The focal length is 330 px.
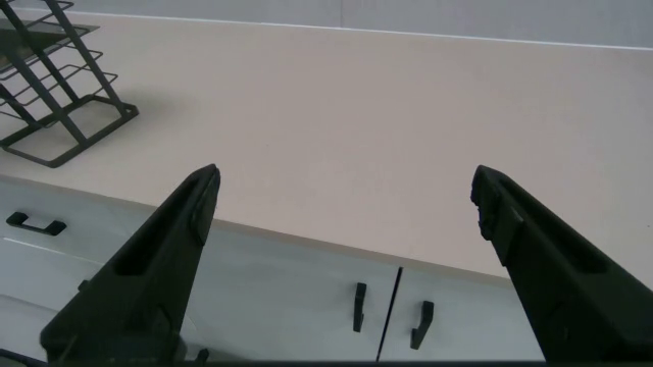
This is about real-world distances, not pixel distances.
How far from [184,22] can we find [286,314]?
0.597 m

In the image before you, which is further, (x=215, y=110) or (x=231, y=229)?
(x=215, y=110)

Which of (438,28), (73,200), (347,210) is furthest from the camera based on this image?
(438,28)

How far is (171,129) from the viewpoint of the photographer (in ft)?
1.425

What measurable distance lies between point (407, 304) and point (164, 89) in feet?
1.500

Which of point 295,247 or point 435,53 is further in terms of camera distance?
point 435,53

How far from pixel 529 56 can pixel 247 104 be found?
0.461 metres

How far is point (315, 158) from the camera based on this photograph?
39.0 cm

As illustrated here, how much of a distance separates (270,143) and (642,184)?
16.37 inches

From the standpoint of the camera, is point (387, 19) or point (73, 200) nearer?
point (73, 200)

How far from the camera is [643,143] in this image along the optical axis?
0.397 m

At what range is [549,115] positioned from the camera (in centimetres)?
43.5

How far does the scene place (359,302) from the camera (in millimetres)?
398

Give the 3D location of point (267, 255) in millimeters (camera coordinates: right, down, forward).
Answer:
(-68, 88, 407)

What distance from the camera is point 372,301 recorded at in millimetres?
412

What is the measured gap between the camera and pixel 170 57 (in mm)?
570

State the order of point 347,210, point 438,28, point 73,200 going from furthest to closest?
point 438,28 → point 73,200 → point 347,210

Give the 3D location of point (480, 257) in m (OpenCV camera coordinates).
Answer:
(0.146, 0.069, 0.308)

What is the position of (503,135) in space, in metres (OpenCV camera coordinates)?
(0.224, -0.060, 0.410)

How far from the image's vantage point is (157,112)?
462mm

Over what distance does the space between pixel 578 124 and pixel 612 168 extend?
0.257 feet

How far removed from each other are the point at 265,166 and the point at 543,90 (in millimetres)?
411

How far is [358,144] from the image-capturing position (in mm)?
404
